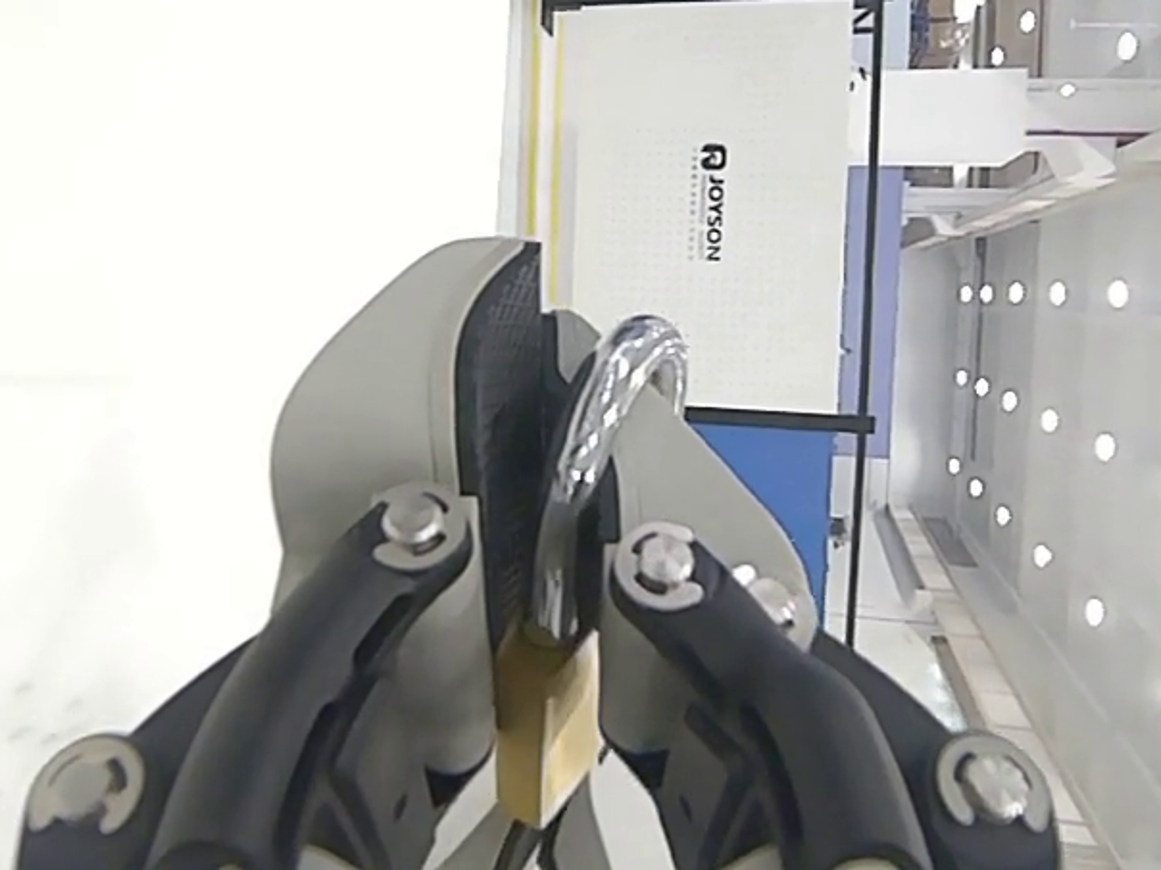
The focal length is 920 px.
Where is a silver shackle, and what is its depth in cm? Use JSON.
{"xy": [644, 352], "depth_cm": 12.0}
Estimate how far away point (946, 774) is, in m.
0.074
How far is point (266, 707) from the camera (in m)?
0.076
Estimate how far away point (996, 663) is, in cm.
602.0
